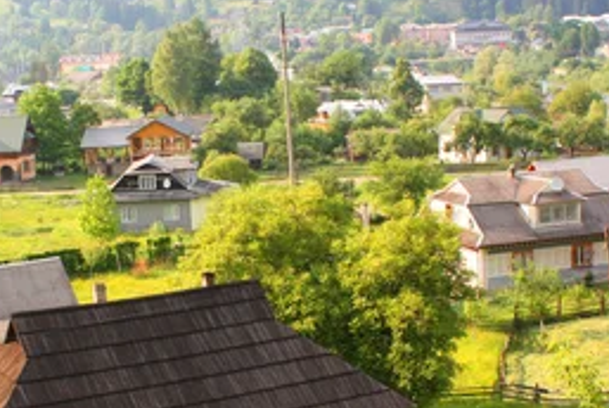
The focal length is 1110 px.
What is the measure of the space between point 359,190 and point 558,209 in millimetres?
15417

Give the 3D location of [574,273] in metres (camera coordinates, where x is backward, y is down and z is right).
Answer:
(-47.44, 2.89, 10.89)

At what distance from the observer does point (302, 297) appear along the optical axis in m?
27.8

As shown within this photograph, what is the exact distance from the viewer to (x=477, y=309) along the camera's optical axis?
41221 mm

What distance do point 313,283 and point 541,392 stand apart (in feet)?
20.8

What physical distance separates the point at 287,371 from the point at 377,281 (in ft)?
17.1

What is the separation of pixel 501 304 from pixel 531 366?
8286 millimetres

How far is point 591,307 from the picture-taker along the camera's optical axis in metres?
42.6

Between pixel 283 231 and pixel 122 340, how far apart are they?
25.2ft

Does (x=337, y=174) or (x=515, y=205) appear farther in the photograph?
(x=337, y=174)

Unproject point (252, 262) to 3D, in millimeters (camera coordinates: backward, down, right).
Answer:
(-28755, 1498, -1346)

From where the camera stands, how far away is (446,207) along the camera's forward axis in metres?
49.4

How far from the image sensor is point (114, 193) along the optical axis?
56.5 meters

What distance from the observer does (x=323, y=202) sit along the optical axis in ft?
101

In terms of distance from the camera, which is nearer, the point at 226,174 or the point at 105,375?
the point at 105,375

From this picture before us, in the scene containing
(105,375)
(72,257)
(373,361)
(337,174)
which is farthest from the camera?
(337,174)

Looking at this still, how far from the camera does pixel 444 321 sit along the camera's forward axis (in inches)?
1095

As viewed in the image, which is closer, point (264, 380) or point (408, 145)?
point (264, 380)

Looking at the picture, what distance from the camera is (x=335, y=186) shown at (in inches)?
2154

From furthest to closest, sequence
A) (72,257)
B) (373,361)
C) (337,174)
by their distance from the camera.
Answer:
(337,174)
(72,257)
(373,361)

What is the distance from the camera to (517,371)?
34.2 m

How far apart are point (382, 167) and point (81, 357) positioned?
3561 cm

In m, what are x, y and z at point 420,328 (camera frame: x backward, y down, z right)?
(-27.06, 2.97, 2.72)
